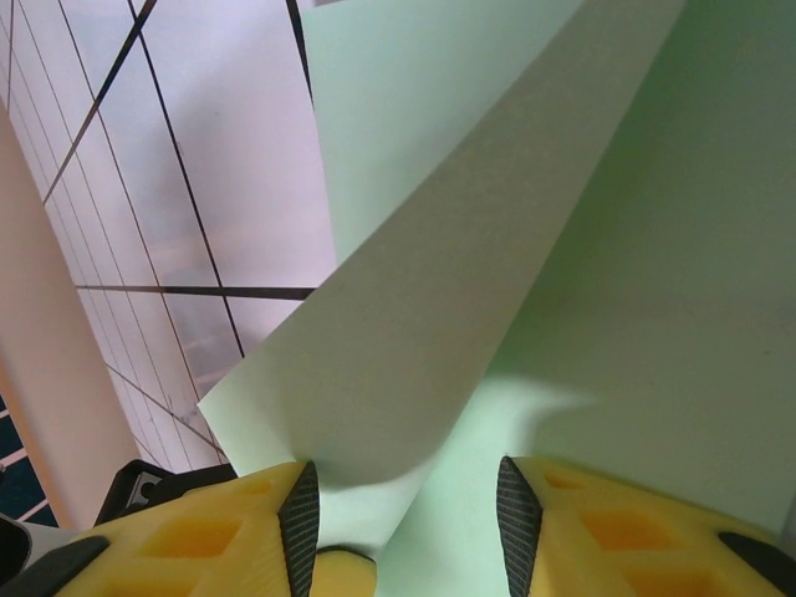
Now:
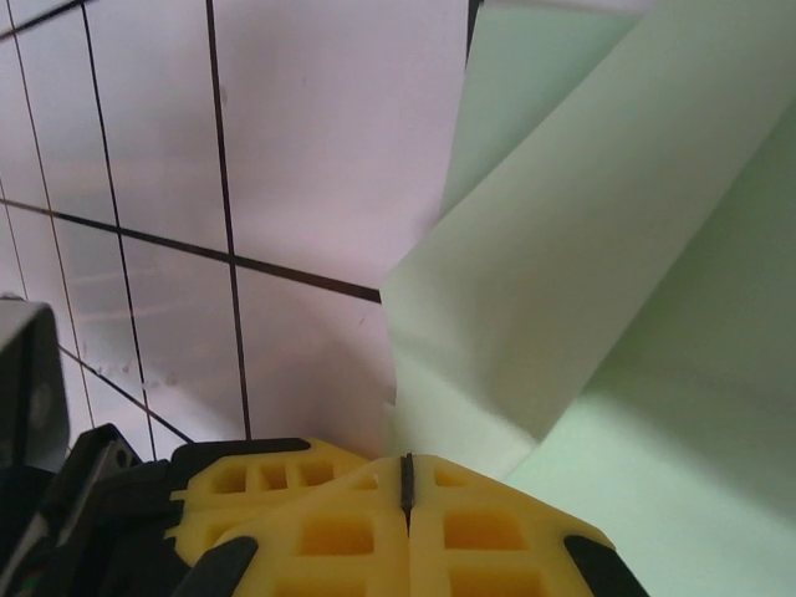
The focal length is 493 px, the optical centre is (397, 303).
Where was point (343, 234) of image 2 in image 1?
[275, 243]
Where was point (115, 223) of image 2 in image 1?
[156, 283]
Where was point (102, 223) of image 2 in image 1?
[151, 286]
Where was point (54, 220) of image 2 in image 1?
[128, 293]
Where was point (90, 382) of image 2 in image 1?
[180, 430]
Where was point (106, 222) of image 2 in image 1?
[152, 284]
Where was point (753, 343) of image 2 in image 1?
[583, 248]
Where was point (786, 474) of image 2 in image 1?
[661, 393]
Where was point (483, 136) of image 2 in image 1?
[329, 113]
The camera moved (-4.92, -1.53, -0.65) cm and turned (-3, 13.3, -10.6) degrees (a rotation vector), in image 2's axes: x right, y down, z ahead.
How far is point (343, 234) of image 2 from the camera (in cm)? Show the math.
In image 1: (275, 243)
Lens distortion: small
Without the rotation = (275, 243) rotated by (3, -13.3, 10.6) degrees = (160, 175)
Parallax in x = 160 − 343 = -183 px
Pixels from centre = 160 − 397 = -237 px
Depth = (focal length × move right − pixels from centre × move ahead) / parallax = (493 × (-4.92) − (-237) × (-0.65)) / (-183) = (-2425.56 − 154.05) / (-183) = -2579.61 / (-183) = 14.1 cm
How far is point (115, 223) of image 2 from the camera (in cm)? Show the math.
In image 1: (156, 283)
Lens distortion: small
Without the rotation = (156, 283) rotated by (3, -13.3, 10.6) degrees = (4, 189)
Parallax in x = 4 − 115 = -111 px
Pixels from centre = 4 − 397 = -393 px
Depth = (focal length × move right − pixels from centre × move ahead) / parallax = (493 × (-4.92) − (-393) × (-0.65)) / (-111) = (-2425.56 − 255.45) / (-111) = -2681.01 / (-111) = 24.2 cm
